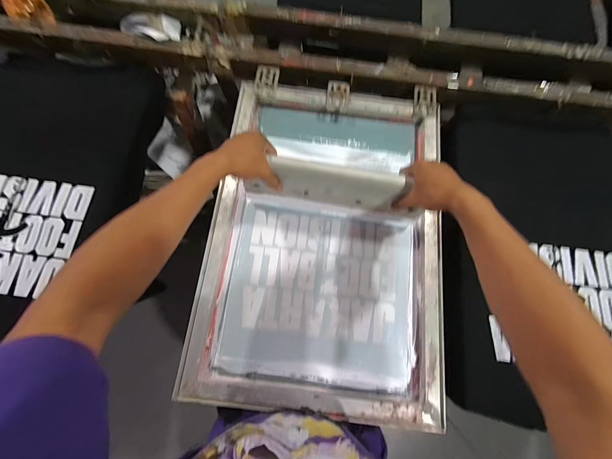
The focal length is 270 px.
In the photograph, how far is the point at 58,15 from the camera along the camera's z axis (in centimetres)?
70.1

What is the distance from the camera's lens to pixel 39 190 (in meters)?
0.58

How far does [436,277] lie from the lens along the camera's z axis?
52.6 cm

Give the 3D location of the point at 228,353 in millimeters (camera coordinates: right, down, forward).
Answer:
(-144, 231, 501)

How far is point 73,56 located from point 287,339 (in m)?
0.88

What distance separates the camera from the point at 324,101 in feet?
2.05

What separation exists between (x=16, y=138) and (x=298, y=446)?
2.988 ft

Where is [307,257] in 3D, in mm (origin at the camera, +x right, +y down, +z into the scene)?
(3, 58, 554)

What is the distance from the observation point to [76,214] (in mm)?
567

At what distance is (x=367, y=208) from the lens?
1.709 ft

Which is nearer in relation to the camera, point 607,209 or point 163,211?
point 163,211

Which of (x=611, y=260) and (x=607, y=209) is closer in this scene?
(x=611, y=260)

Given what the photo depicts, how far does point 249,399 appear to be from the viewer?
0.46m

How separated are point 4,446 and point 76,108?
92.4 centimetres

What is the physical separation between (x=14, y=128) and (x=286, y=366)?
85.1cm

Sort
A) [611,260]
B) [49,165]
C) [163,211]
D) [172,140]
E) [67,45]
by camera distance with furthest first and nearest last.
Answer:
1. [172,140]
2. [49,165]
3. [67,45]
4. [611,260]
5. [163,211]

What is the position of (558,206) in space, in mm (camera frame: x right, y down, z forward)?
(742, -66, 791)

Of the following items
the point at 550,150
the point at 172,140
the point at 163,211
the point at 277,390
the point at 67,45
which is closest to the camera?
the point at 163,211

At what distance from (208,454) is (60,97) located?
945 millimetres

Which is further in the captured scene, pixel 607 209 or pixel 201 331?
pixel 607 209

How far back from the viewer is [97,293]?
26.6 cm

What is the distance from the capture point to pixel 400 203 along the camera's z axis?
0.48 meters

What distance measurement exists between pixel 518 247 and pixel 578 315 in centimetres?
8.8
